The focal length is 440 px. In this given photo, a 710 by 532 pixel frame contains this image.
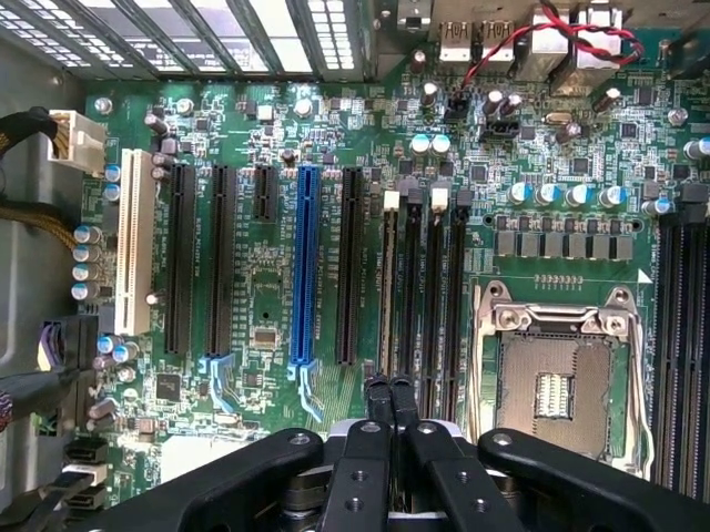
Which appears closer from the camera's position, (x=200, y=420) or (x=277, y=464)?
(x=277, y=464)

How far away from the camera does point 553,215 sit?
0.651ft

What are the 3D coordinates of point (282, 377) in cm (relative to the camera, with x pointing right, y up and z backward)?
(-3.4, -5.1, -20.8)

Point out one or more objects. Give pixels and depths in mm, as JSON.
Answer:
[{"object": "empty processor socket", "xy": [555, 388], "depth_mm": 196}]

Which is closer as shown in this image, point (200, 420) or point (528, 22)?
point (528, 22)

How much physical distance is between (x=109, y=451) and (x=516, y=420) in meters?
0.197

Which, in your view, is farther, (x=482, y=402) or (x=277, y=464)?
(x=482, y=402)

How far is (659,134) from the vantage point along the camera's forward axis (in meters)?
0.195

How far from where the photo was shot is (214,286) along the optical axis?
20.2 cm

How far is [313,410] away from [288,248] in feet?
0.246

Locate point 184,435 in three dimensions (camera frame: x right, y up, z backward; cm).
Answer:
(-8.3, -8.0, -21.2)

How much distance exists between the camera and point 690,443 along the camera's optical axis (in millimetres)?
192

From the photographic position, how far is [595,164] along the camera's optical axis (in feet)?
0.647

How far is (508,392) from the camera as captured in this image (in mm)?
198

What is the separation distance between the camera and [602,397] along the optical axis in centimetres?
19.5

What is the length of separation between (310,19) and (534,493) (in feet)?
0.529

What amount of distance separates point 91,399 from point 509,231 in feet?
0.705

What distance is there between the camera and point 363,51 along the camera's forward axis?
6.98 inches
